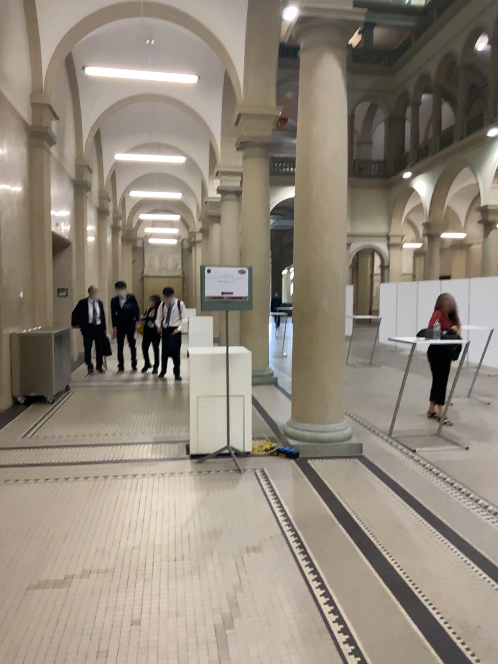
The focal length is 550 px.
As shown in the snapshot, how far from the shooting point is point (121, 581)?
298cm

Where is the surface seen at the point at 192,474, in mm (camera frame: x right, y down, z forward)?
(-491, 1313, 4832)

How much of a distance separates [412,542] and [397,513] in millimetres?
483

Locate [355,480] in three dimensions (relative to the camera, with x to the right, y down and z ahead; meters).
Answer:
(0.90, 1.30, 4.63)

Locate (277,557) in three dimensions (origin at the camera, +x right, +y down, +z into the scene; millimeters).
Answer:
(174, 1373, 3252)

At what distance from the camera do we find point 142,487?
4434mm

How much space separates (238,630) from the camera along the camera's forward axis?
2488mm

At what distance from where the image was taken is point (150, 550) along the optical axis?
3.34m

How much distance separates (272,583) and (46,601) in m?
1.15

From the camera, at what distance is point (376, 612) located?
270cm

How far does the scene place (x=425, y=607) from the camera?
2744 millimetres

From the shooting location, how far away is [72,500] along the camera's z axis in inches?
161

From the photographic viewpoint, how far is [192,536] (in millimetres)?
3512

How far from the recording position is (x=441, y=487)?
4480 mm
